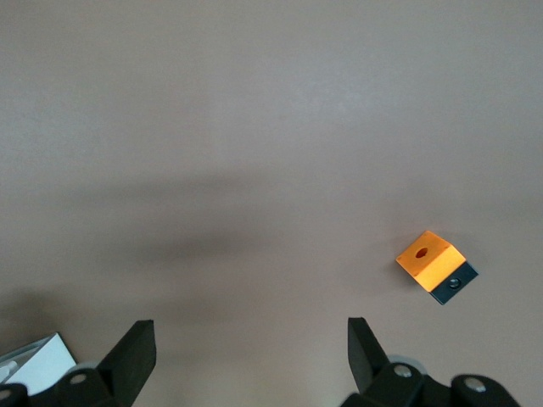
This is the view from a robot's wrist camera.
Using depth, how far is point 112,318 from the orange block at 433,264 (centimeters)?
The orange block at 433,264 lies at a distance from point 112,318 of about 52.2 cm.

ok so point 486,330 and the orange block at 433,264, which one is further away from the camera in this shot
Of the pair point 486,330 and the orange block at 433,264, the one farther out is point 486,330.

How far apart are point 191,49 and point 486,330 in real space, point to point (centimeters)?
Point 486,330 lies at a distance from point 191,49 of about 67.1 cm.

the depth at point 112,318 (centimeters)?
The z-distance from the camera to point 112,318 is 55.4 cm.

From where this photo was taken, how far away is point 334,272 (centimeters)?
The depth at point 334,272 is 54.5 cm.

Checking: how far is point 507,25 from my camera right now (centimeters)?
Point 507,25 has a depth from the camera of 46.7 cm.

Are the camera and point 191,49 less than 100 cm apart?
Yes.

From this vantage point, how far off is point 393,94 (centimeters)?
The z-distance from the camera to point 393,94 is 48.5 cm.

